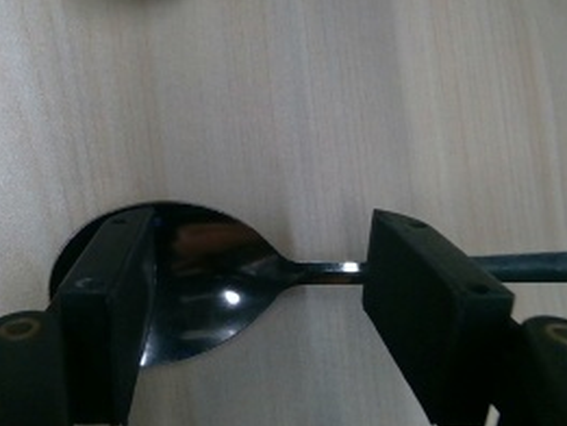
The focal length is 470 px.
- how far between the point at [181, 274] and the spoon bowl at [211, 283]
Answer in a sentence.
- It comes to 13 mm.
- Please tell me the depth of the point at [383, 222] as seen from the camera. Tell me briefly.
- Close to 95 mm.
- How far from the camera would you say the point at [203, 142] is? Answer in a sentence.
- I'd say 114 mm.
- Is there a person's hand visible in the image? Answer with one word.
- No
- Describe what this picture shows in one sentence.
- A shiny metal spoon lies on a pale wood-grain surface, with the two black fingers of a gripper in front of it.
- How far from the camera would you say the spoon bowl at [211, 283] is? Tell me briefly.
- 108 mm or so.
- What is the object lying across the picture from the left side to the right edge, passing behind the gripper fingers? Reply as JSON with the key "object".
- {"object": "spoon"}
